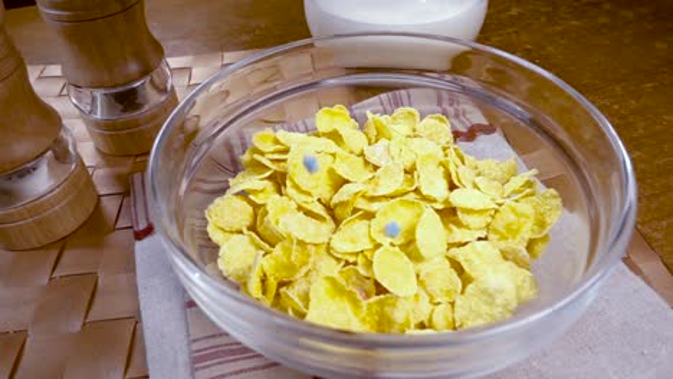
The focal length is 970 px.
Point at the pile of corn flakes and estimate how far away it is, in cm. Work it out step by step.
Pixel: (381, 226)
Endpoints: (206, 211), (548, 240)
Apparent size = √((548 − 206)² + (240 − 211)²) = 343 px
Actual size ≈ 14.3 cm
Distance = focal length × actual size / apparent size = 970 × 14.3 / 343 = 40.4 cm
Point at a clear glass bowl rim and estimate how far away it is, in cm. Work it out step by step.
Pixel: (380, 338)
Endpoints: (151, 204), (634, 221)
Apparent size = √((634 − 151)² + (221 − 204)²) = 483 px
Actual size ≈ 17.2 cm
Distance = focal length × actual size / apparent size = 970 × 17.2 / 483 = 34.5 cm
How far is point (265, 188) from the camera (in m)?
0.42
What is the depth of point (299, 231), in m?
0.39
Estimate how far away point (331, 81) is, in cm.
49.2
